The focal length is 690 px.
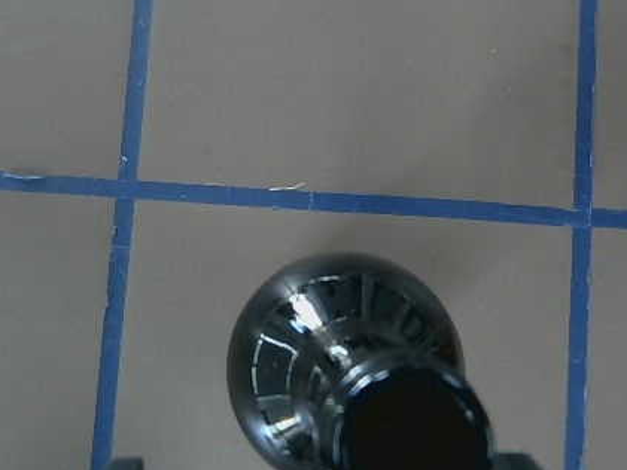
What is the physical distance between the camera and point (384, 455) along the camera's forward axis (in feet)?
0.366

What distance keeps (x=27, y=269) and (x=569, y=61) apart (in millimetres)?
310

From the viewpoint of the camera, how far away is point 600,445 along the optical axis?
36.3 centimetres

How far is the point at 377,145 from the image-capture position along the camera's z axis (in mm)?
369

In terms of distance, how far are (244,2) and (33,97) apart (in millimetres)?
126

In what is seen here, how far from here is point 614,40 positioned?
0.380 m

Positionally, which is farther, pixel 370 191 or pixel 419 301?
pixel 370 191

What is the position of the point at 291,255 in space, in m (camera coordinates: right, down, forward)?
(-0.012, 0.011, 0.362)

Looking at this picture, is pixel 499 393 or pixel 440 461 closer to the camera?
pixel 440 461

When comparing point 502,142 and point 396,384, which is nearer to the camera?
point 396,384

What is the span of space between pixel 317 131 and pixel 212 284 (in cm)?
9.9

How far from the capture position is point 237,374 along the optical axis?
21.1 centimetres

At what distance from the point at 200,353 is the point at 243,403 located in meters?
0.154

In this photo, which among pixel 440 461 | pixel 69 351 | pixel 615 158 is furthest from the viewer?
pixel 615 158

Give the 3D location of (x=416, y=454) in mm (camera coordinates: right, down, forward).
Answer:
(16, 35, 112)

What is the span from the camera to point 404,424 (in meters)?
0.112

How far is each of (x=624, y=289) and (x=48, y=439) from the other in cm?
30.9

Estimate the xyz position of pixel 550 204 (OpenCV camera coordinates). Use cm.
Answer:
(12.4, -1.6, 37.1)

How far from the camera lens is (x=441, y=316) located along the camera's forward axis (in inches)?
8.37

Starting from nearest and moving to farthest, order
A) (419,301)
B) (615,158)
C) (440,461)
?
1. (440,461)
2. (419,301)
3. (615,158)

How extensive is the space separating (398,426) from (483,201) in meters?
0.273

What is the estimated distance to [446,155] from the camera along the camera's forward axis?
37.0cm

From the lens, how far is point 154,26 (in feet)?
1.206
